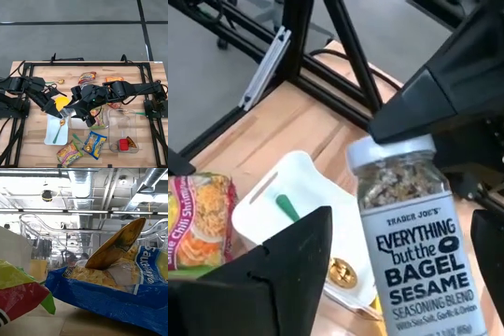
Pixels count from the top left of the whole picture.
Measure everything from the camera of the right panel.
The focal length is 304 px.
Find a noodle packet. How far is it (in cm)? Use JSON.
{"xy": [179, 224], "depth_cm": 36.0}
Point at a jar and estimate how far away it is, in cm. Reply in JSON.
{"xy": [417, 244], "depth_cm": 12.7}
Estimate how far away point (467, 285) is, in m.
0.126
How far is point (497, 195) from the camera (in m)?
0.610
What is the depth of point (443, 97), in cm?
12.6
